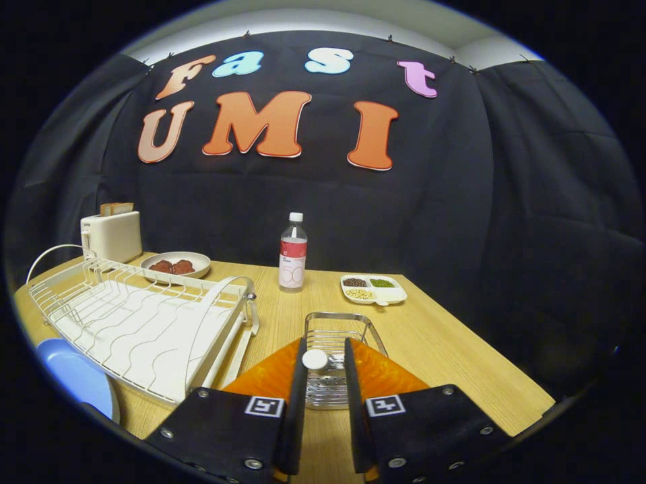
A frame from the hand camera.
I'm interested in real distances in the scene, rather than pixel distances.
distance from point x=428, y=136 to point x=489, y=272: 62.4 cm
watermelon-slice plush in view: no
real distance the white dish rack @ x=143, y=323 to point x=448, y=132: 109.1 cm
